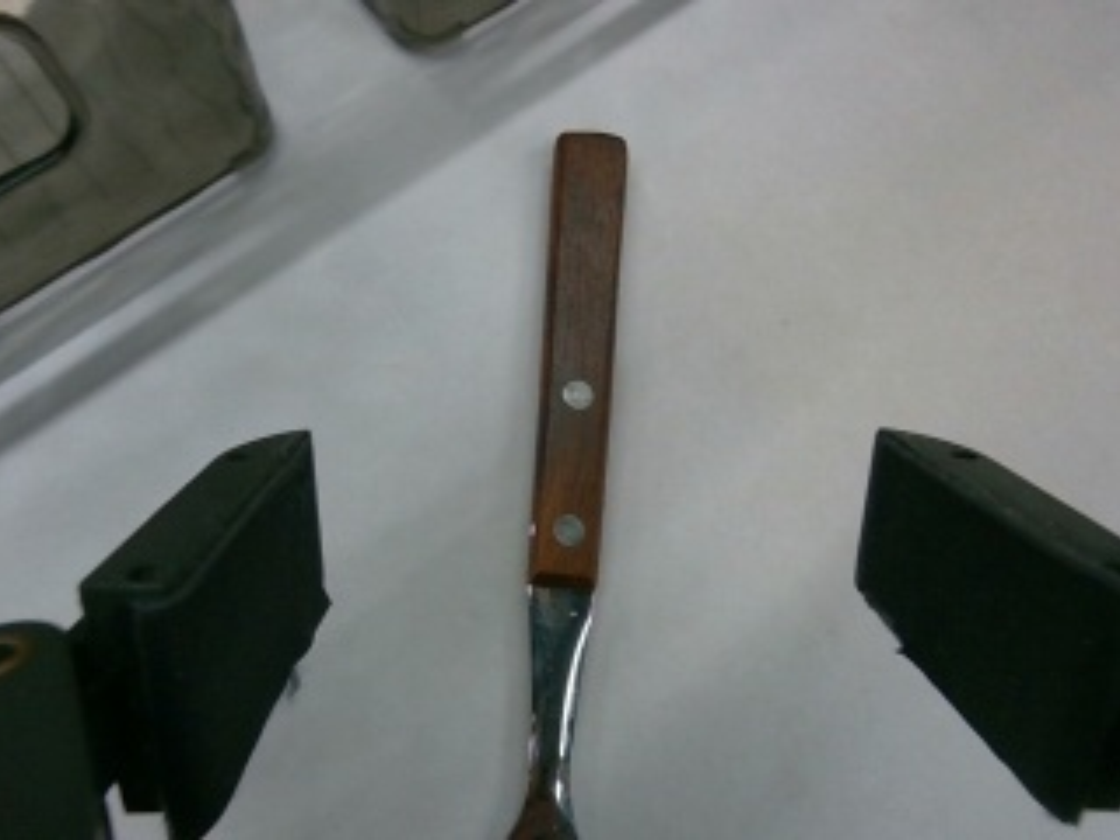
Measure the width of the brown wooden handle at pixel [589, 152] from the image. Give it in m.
0.013

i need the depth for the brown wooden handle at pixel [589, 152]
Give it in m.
0.165

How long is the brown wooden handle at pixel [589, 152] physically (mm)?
96

